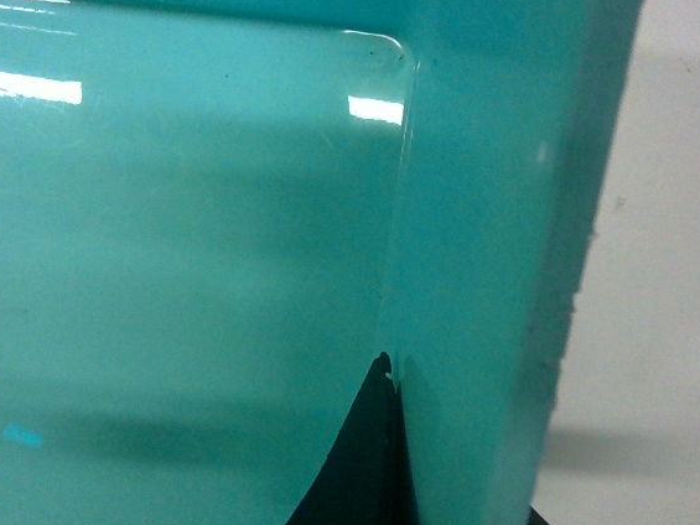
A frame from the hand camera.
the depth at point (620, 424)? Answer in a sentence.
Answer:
From the lens, point (620, 424) is about 5.7 inches away.
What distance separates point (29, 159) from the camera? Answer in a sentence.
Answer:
Relative to the camera, point (29, 159) sits at a depth of 5.4 inches.
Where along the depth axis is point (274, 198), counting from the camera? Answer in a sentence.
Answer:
Point (274, 198) lies at roughly 5.4 inches from the camera.
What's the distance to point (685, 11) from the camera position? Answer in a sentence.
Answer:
The camera sees point (685, 11) at a depth of 5.0 inches.
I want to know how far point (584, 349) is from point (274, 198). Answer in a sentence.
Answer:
distance from point (584, 349) to point (274, 198) is roughly 3.9 inches
